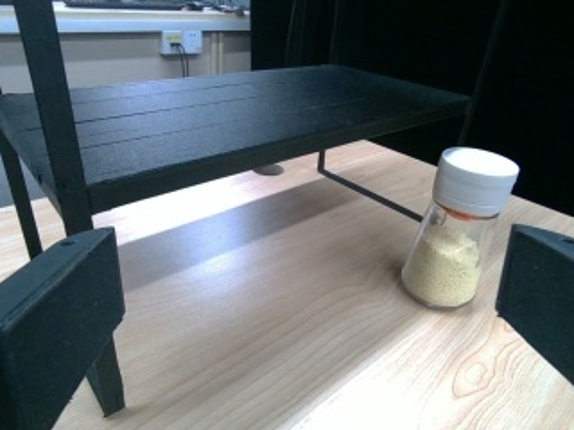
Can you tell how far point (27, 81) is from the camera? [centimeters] Maybe 138.5 centimeters.
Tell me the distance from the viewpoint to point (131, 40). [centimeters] Roughly 161.3 centimeters.
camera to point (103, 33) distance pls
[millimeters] It's roughly 1513 millimeters from the lens.
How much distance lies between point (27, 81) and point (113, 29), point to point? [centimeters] About 38.3 centimeters apart.
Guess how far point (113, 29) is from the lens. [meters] 1.503 meters from the camera.
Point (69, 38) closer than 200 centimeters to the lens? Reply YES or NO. YES.
